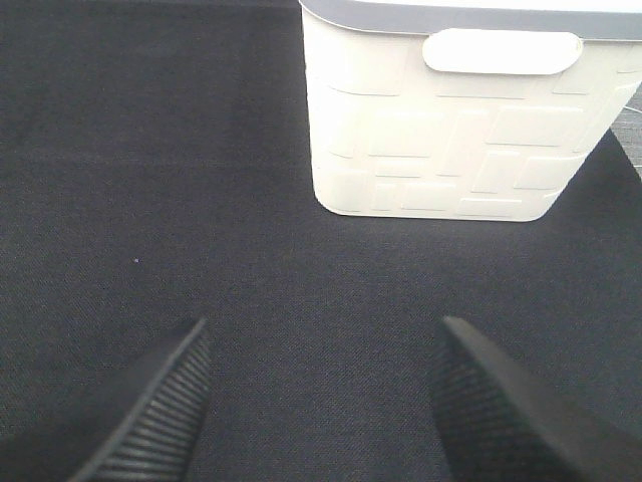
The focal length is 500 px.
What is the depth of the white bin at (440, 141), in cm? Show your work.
Real size ≈ 21.0 cm
Edges: (308, 110), (621, 110)
Size in pixels = 621 - 308 = 313 px
Depth = focal length × real size / size in pixels = 500 × 21.0 / 313 = 33.5 cm
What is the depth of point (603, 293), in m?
0.405
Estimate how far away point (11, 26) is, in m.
0.620
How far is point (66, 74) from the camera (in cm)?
56.2
